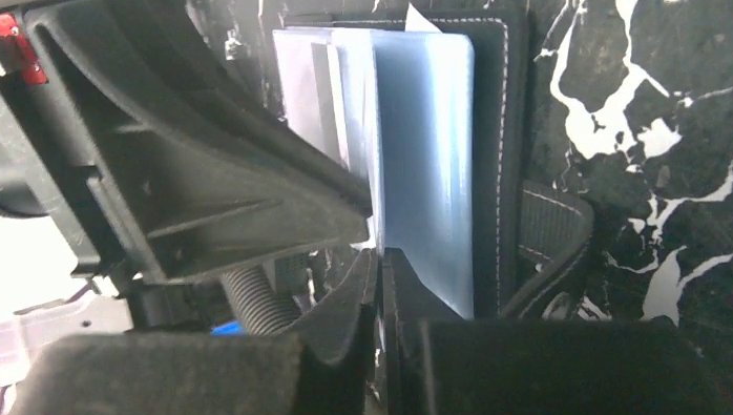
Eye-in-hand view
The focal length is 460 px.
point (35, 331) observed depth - 0.414m.
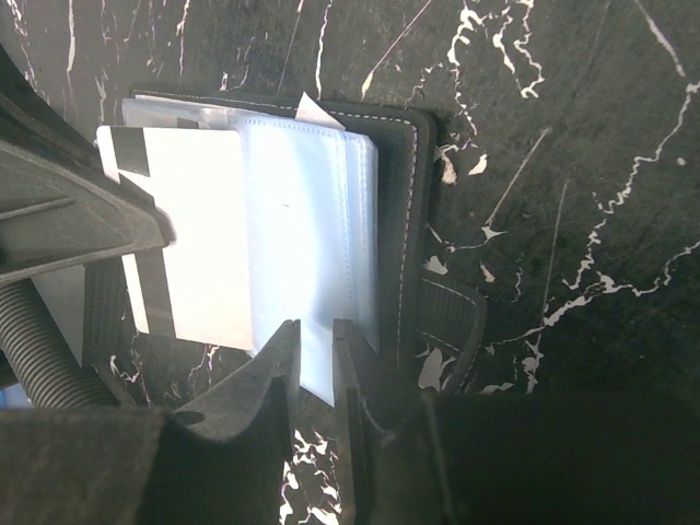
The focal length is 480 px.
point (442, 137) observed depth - 0.120m.
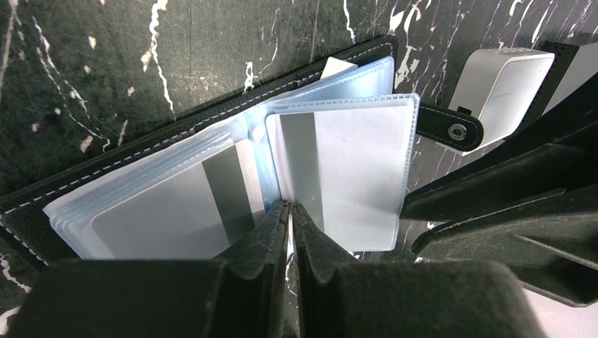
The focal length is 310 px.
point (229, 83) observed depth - 0.104m.
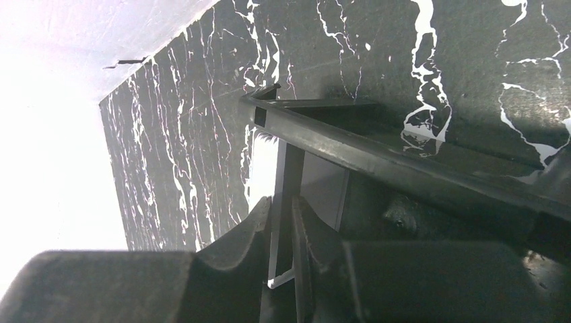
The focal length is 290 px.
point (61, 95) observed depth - 0.565m.
